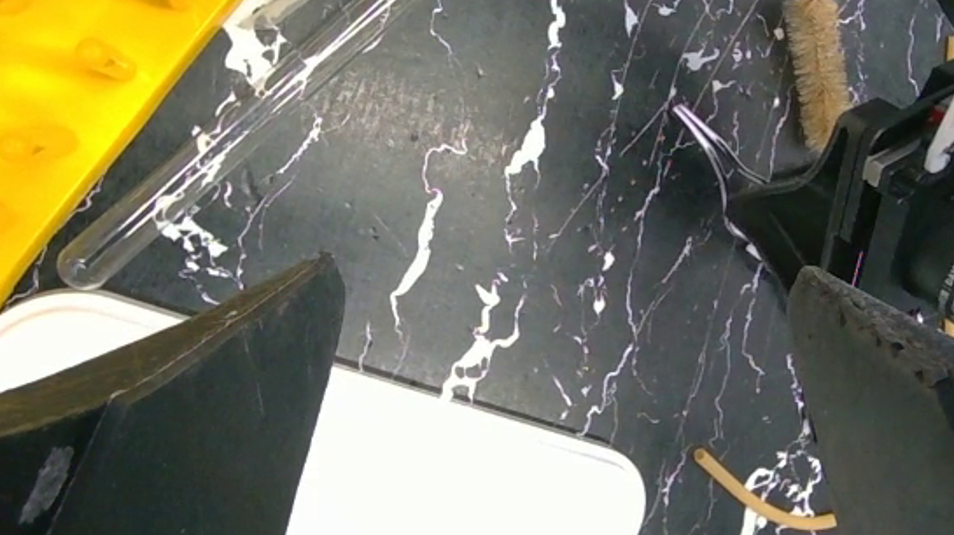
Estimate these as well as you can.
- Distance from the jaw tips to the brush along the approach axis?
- 8.9 inches ahead.
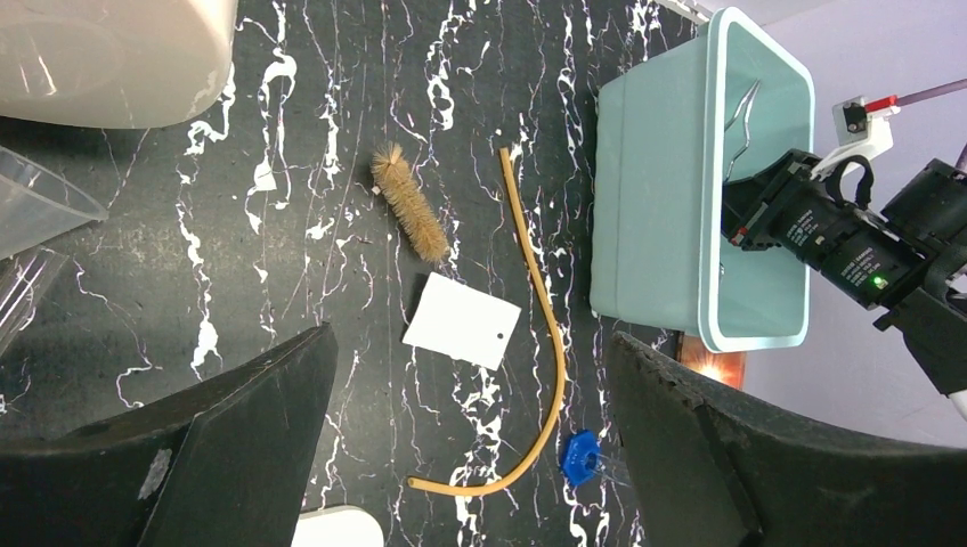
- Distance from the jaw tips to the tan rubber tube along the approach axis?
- 1.6 inches ahead.
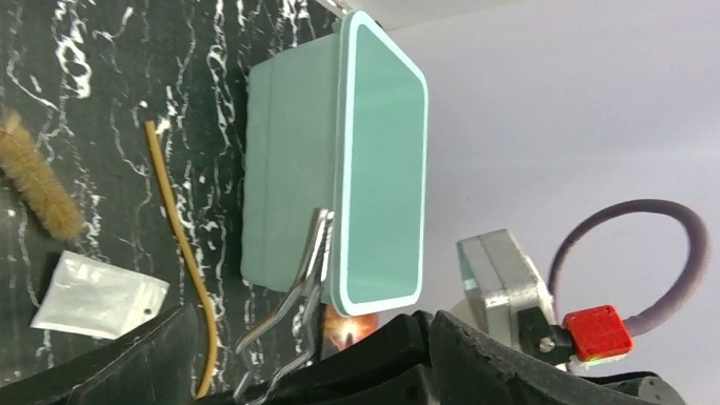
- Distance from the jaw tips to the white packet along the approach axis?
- 4.8 inches ahead.
